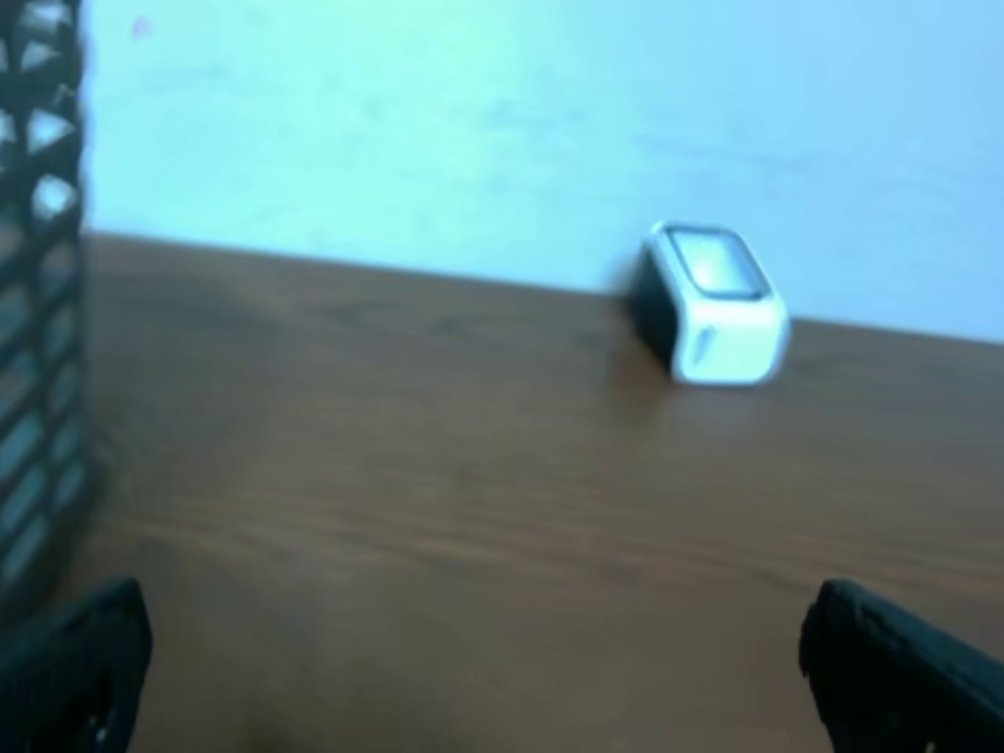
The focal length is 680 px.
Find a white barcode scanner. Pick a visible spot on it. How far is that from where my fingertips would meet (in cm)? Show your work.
Where the fingertips would meet: pixel (466, 619), depth: about 9.5 cm
White barcode scanner: pixel (703, 300), depth: about 49.7 cm
Ahead = object depth - fingertip depth = 49.7 - 9.5 = 40.2 cm
Right of the fingertips: about 16.9 cm
Down from the fingertips: about -9.1 cm
Total distance = sqrt(ahead^2 + right^2 + down^2) = sqrt(40.2^2 + 16.9^2 + (-9.1)^2) = 44.5 cm
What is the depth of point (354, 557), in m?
0.325
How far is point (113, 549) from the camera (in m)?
0.306
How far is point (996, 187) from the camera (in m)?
0.616
